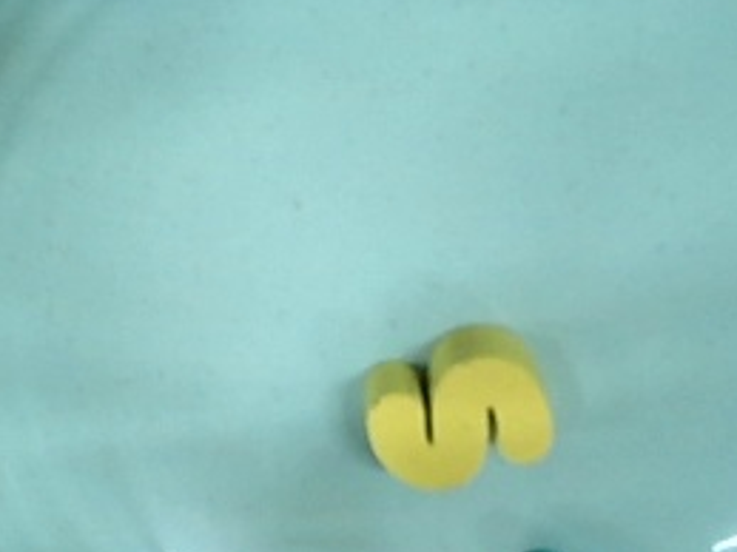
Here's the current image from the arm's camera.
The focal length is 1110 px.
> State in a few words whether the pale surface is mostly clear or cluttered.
Mostly clear
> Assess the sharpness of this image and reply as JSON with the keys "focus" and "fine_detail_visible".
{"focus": "soft, slightly blurry", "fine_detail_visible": false}
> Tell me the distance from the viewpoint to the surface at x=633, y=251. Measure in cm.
14.2
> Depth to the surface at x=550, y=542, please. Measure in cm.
16.6
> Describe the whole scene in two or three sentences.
A thick yellow piece with a curvy S-like shape rests on a pale blue-green surface, right of centre in the lower part of the view. Most of the surface around it is empty. Small dark and bright patches are just visible at the bottom edge towards the right.
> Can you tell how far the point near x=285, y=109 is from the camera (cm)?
13.0
